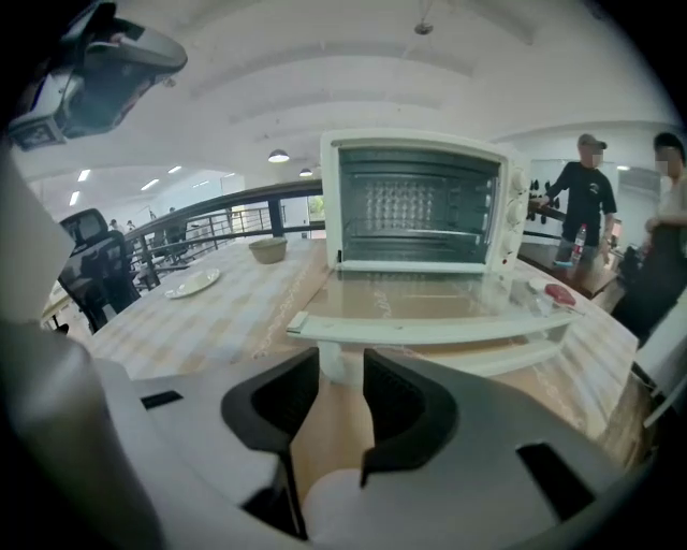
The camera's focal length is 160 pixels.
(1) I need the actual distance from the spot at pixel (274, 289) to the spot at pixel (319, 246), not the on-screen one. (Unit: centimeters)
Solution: 31.3 cm
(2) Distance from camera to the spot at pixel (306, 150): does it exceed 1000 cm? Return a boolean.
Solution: False
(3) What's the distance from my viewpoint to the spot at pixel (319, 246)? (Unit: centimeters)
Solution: 58.3 cm
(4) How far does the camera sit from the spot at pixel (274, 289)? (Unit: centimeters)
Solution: 30.2 cm
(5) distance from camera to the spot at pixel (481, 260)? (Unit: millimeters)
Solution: 305 mm
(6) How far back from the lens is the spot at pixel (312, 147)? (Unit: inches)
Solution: 189.2 in
